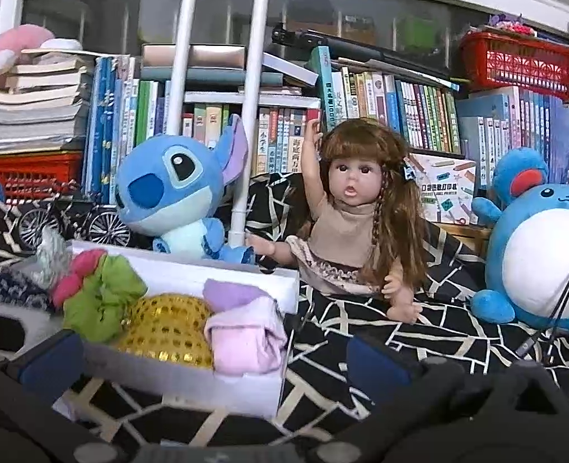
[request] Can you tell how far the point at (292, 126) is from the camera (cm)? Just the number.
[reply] 61.8
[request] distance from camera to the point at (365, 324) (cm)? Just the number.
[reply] 44.6
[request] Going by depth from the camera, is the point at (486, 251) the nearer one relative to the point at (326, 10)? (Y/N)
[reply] Y
